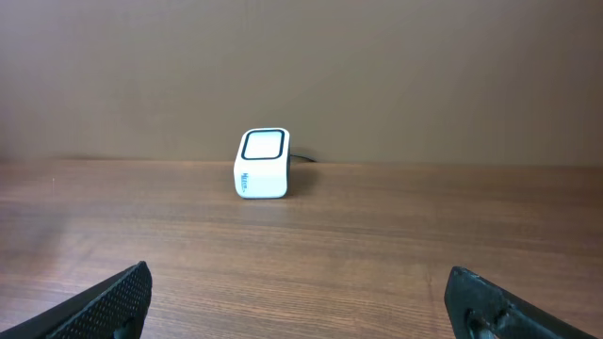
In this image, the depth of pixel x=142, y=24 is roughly 59.1 cm.
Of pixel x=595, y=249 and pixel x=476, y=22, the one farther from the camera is pixel x=476, y=22.
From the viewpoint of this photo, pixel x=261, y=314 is 30.8 cm away.
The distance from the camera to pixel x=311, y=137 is 62.8 cm.
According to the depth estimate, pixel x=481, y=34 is 49.1 cm from the camera.
